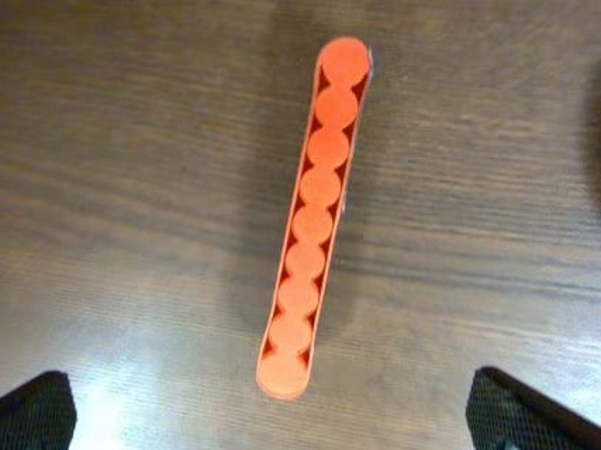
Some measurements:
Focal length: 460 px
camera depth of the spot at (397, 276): 173 mm
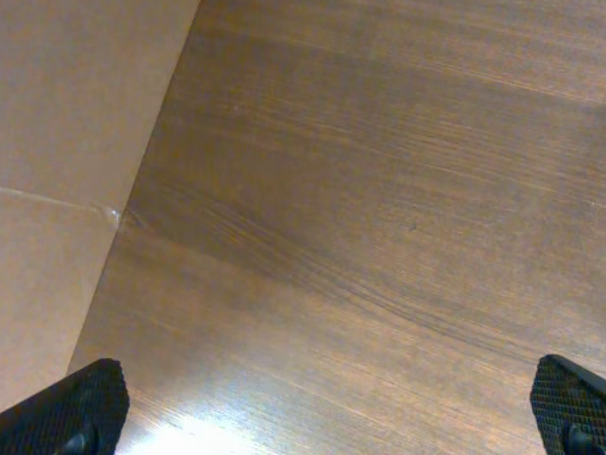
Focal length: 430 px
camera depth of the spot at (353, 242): 472 mm
